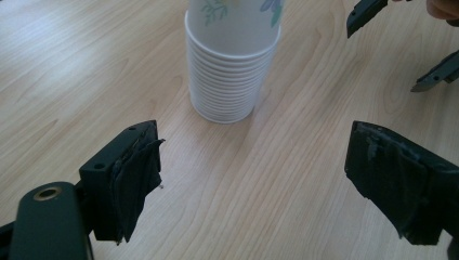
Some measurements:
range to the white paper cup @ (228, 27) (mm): 146
